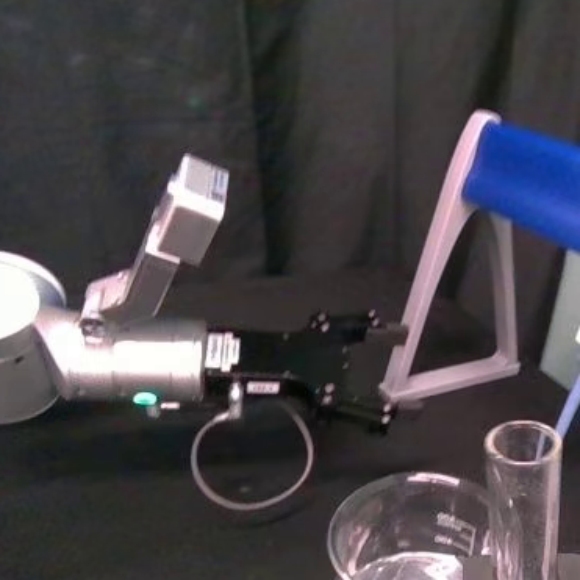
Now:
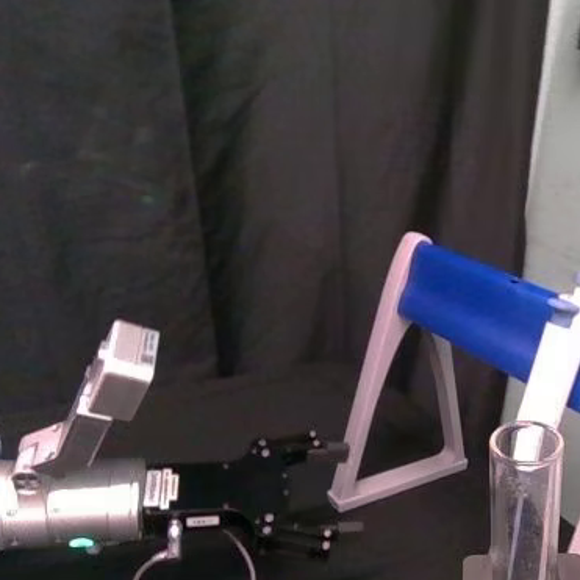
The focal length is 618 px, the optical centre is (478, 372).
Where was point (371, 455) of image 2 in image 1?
[422, 353]
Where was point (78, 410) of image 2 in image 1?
[147, 249]
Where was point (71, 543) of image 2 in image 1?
[134, 398]
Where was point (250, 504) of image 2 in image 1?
[310, 375]
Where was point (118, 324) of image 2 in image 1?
[187, 159]
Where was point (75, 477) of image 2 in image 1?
[140, 331]
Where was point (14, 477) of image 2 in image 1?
[82, 323]
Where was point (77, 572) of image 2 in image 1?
[137, 441]
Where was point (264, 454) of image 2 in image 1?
[324, 328]
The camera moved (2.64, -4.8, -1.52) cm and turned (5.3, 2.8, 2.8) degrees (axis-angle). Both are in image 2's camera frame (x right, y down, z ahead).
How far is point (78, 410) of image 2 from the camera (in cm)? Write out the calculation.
Same point in image 1: (147, 249)
Lens distortion: small
Without the rotation = (147, 249) rotated by (-5.3, -2.8, -2.8) degrees = (107, 322)
Parallax in y = 322 - 410 = -88 px
Pixels from centre = 322 - 372 = -50 px
Depth = (focal length * move down - pixels from centre * move ahead) / parallax = (618 * (-4.8) - (-50) * (-1.52)) / (-88) = (-2966.4 - 76) / (-88) = -3042.4 / (-88) = 34.6 cm
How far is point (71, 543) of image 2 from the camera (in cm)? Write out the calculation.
Same point in image 1: (134, 398)
Lens distortion: too large to triangulate
Depth by eye: about 40.2 cm
